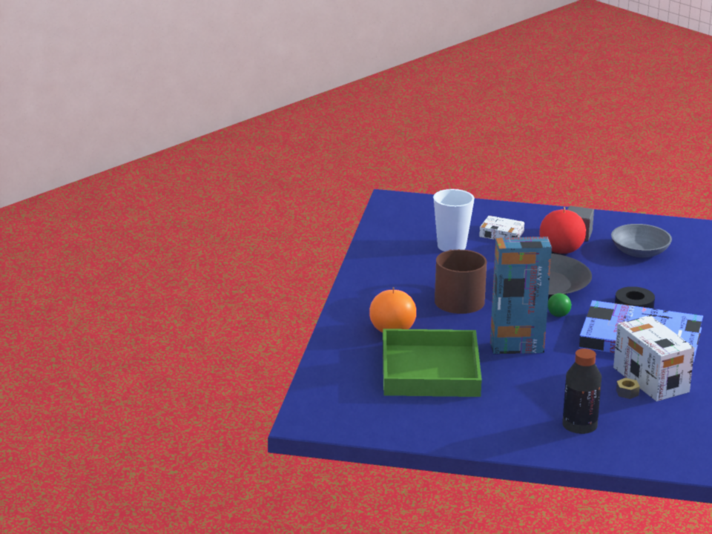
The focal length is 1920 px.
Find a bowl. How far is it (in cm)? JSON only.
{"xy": [641, 239], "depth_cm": 346.9}
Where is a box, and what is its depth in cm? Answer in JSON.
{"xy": [653, 357], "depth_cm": 295.7}
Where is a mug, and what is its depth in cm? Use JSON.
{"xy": [460, 281], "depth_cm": 319.4}
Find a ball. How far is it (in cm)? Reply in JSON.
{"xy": [559, 305], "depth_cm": 319.2}
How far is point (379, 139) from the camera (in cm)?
591.5
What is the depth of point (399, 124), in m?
6.018
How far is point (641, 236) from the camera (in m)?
3.472
